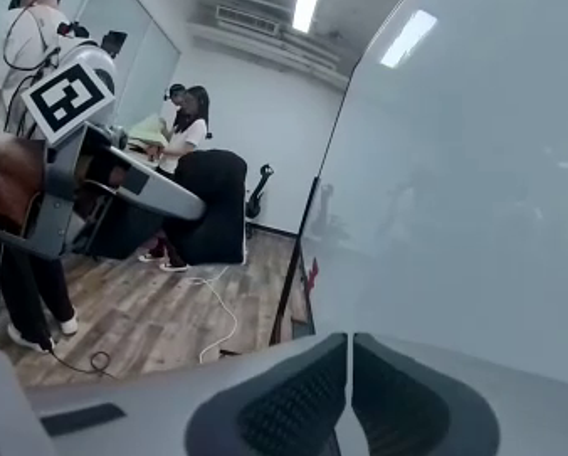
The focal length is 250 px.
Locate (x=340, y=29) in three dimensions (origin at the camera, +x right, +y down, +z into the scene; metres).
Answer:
(0.613, -2.654, 2.789)

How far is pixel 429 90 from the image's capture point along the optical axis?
0.873 feet

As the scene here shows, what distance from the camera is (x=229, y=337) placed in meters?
1.730

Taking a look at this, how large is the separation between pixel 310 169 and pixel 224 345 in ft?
9.966

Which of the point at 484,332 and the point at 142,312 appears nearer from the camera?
the point at 484,332

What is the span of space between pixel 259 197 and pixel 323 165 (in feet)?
9.450

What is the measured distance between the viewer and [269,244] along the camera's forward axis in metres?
3.930

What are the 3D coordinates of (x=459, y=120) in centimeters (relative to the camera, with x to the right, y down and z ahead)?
(16.3, -10.4, 19.0)

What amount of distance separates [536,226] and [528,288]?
0.036 meters

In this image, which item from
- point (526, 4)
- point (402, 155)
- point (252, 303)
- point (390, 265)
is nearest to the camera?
point (526, 4)

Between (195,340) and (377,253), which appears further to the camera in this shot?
(195,340)

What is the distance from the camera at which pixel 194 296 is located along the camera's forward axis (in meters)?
2.109

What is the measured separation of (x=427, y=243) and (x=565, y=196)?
0.432 feet

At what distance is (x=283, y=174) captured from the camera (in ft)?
13.342

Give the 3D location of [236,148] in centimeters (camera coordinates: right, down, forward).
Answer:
(-79.6, -125.1, 406.0)

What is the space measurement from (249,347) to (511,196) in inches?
71.01

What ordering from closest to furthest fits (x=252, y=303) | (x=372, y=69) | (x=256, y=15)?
(x=372, y=69), (x=252, y=303), (x=256, y=15)

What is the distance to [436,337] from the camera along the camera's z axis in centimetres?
16.3

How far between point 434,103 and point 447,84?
0.094 feet

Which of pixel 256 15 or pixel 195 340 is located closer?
pixel 195 340

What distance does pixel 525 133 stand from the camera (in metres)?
0.111

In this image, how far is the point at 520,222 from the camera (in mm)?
108

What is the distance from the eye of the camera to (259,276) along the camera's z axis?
9.191ft
